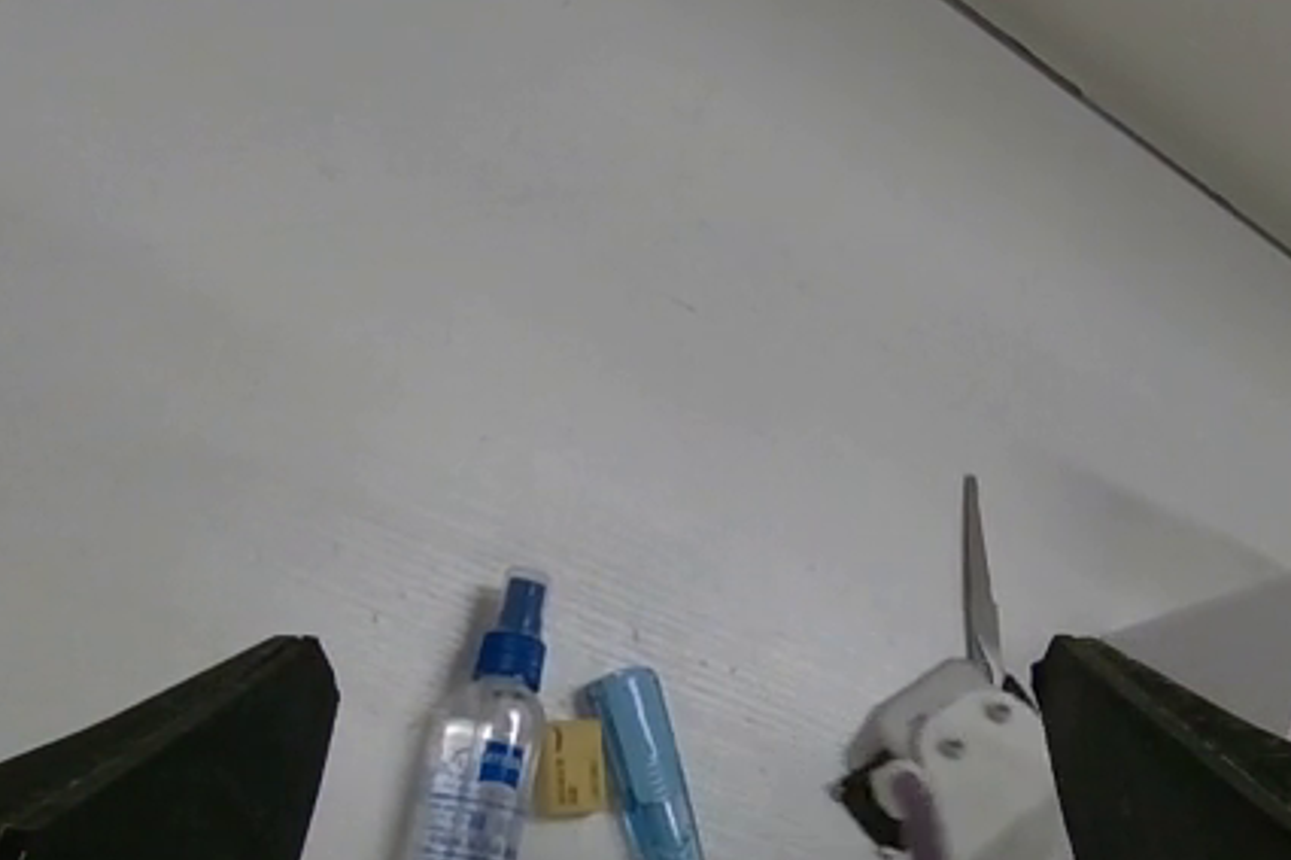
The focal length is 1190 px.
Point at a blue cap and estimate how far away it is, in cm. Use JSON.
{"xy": [639, 739], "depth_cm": 42.4}
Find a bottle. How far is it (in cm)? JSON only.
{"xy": [484, 739], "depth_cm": 38.0}
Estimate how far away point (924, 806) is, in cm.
28.4
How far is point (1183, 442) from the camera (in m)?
0.66
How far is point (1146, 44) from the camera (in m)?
0.68
